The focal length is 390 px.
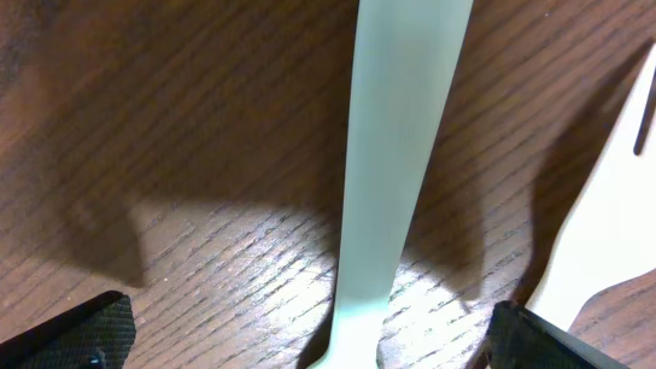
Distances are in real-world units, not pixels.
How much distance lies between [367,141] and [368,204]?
0.051 feet

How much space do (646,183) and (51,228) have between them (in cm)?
14.6

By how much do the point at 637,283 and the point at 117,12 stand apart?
0.14 meters

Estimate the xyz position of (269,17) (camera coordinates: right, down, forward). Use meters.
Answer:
(-0.013, -0.036, 0.084)

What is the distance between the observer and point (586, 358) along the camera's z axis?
6.7cm

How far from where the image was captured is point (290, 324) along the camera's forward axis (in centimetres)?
10.8

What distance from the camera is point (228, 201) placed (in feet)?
0.32

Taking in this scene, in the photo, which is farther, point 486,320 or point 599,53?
point 486,320

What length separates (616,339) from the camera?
0.365 ft

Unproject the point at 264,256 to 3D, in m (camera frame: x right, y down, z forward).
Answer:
(-0.017, 0.019, 0.102)

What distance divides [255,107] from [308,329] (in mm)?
62

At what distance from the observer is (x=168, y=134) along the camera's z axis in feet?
0.30

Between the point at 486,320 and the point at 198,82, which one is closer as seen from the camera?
the point at 198,82

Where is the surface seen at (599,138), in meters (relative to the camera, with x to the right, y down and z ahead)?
(0.063, -0.011, 0.093)

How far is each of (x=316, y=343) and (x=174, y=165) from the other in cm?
6.2

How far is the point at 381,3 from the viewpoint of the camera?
8.2 centimetres

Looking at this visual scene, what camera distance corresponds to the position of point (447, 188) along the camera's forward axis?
97mm

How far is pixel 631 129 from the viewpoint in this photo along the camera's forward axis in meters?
0.09

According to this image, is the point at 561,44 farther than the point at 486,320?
No

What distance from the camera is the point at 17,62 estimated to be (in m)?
0.09

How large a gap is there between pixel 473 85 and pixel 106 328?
0.10 m
